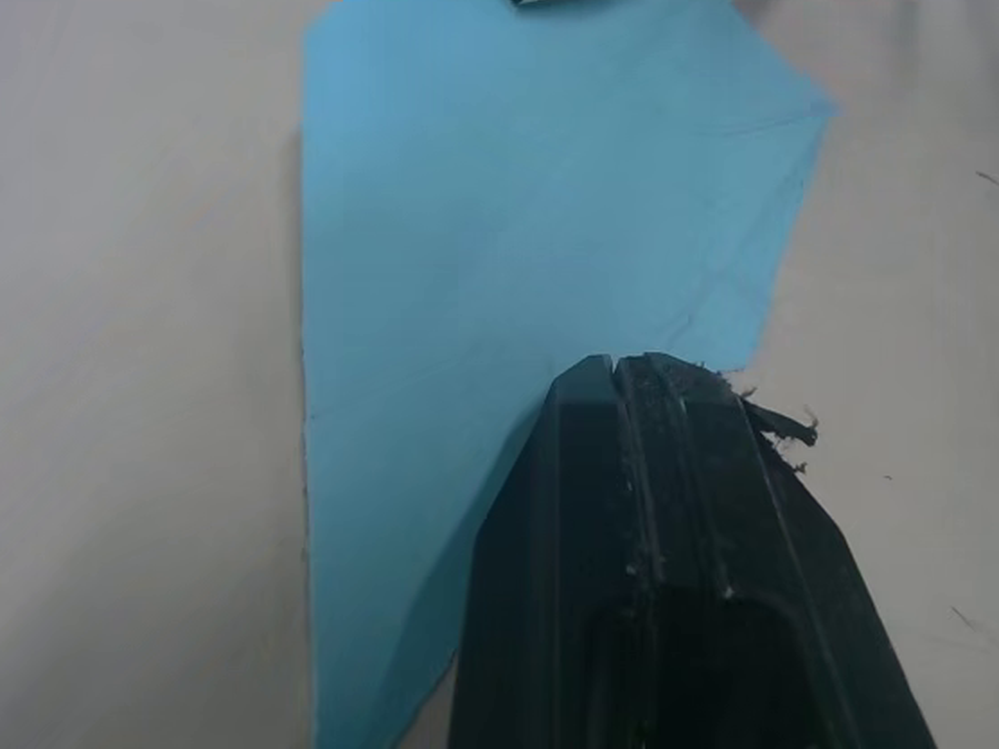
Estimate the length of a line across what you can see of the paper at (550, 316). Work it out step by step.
Real span ≈ 6.8 cm
Endpoints: (304, 319), (764, 314)
Span in the image = √((764 - 304)² + (319 - 314)²) = 460 px
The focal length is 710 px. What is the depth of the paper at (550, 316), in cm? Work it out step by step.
Distance from the camera = focal length · real span / span in the image = 710 · 6.8 / 460 = 10.5 cm
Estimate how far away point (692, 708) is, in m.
0.055
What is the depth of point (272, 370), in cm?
9.4
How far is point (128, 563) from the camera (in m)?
0.084
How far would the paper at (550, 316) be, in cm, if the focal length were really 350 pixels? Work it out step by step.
Distance from the camera = focal length · real span / span in the image = 350 · 6.8 / 460 = 5.2 cm
